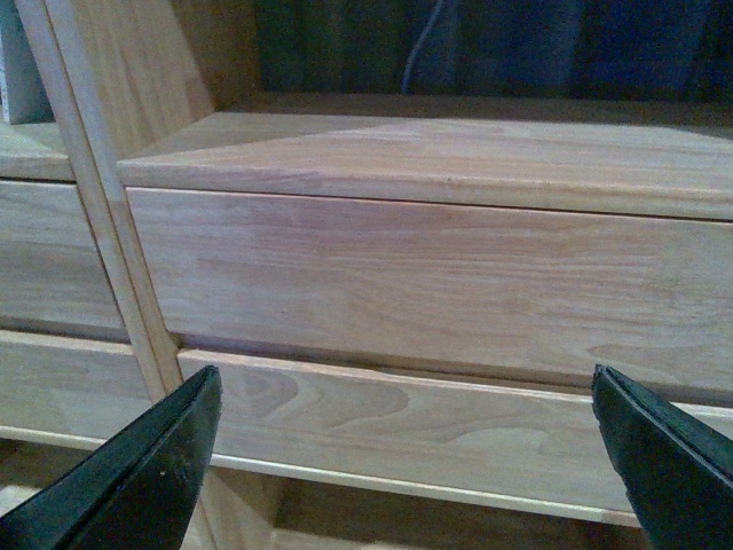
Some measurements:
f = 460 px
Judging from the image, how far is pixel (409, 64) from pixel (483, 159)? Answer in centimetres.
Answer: 33.9
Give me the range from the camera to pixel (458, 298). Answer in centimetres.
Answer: 33.5
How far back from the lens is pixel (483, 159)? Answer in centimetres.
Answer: 32.0
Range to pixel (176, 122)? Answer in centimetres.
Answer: 39.6
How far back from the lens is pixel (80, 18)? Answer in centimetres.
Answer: 28.3
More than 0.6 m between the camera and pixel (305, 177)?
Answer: No.
